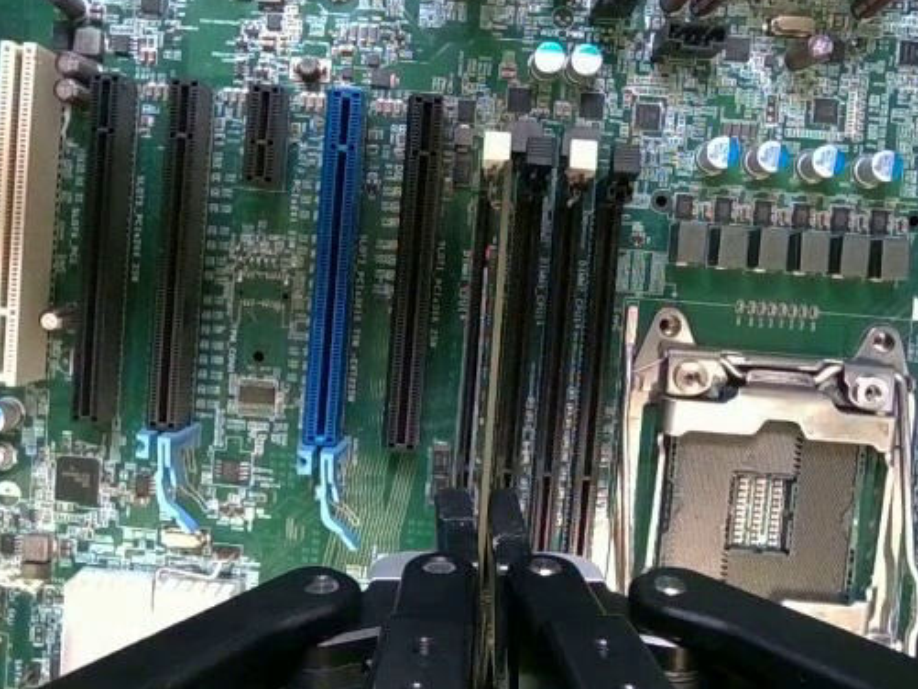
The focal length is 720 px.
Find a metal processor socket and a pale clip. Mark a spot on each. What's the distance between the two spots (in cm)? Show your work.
Metal processor socket: pixel (766, 492), depth ≈ 18.7 cm
Pale clip: pixel (499, 145), depth ≈ 16.8 cm
Offset across the image ≈ 11.2 cm
Depth offset = 18.7 - 16.8 = 1.9 cm
Distance = sqrt(offset across the image^2 + depth offset^2) = sqrt(11.2^2 + 1.9^2) = 11.4 cm
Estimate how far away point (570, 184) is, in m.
0.174
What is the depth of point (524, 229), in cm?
18.5
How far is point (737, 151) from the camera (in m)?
0.180
